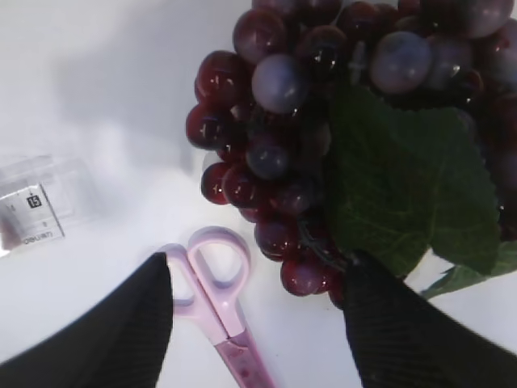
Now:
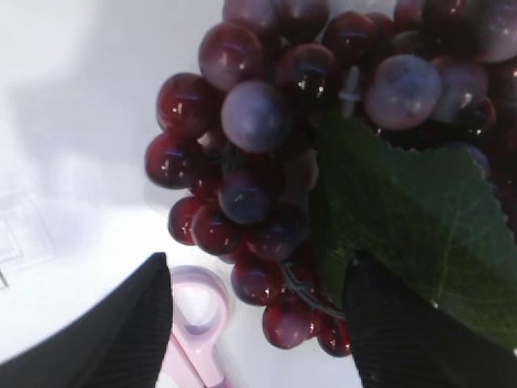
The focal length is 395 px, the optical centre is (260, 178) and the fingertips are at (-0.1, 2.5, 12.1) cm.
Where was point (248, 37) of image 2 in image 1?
[274, 20]
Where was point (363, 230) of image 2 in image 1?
[368, 183]
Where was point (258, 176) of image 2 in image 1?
[280, 138]
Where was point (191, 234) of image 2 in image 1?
[221, 192]
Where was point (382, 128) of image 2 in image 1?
[384, 94]
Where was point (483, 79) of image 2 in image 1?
[468, 53]
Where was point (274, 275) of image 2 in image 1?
[291, 228]
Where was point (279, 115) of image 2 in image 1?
[298, 80]
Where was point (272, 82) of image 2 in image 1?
[293, 56]
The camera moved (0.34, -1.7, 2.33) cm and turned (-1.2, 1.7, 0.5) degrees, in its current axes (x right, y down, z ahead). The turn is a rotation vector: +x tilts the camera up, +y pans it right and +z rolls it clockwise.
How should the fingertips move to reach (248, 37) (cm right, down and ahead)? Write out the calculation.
In image 1: (274, 20)
Lens distortion: small
Corrected for the turn = (274, 20) rotated by (1.2, -1.7, -0.5) degrees = (261, 10)
Shift in y = 10 - 37 = -27 px
Pixels from centre = 10 - 178 = -168 px
Depth = (focal length * move down - pixels from centre * move ahead) / shift = (395 * (-1.7) - (-168) * 2.33) / (-27) = (-671.5 - (-391.44)) / (-27) = -280.06 / (-27) = 10.4 cm
Right of the camera = (x - centre x) * depth / focal length = (248 - 260) * 10.4 / 395 = -0.3 cm
Down from the camera = (y - centre y) * depth / focal length = (37 - 178) * 10.4 / 395 = -3.7 cm
Offset = (right, down, depth) - fingertips = (-0.3, -3.7, 10.4) - (-0.1, 2.5, 12.1) = (-0.2, -6.2, -1.7) cm
If I closed now, would that point be between the fingertips? no
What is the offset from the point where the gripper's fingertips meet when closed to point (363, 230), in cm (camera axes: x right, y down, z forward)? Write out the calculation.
In image 1: (368, 183)
Lens distortion: small
Corrected for the turn = (368, 183) rotated by (1.2, -1.7, -0.5) degrees = (356, 174)
Shift in y = 174 - 230 = -56 px
Pixels from centre = 174 - 178 = -4 px
Depth = (focal length * move down - pixels from centre * move ahead) / shift = (395 * (-1.7) - (-4) * 2.33) / (-56) = (-671.5 - (-9.32)) / (-56) = -662.18 / (-56) = 11.8 cm
Right of the camera = (x - centre x) * depth / focal length = (363 - 260) * 11.8 / 395 = 3.1 cm
Down from the camera = (y - centre y) * depth / focal length = (230 - 178) * 11.8 / 395 = 1.6 cm
Offset = (right, down, depth) - fingertips = (3.1, 1.6, 11.8) - (-0.1, 2.5, 12.1) = (3.2, -0.9, -0.3) cm
If I closed now, would that point be between the fingertips? maybe
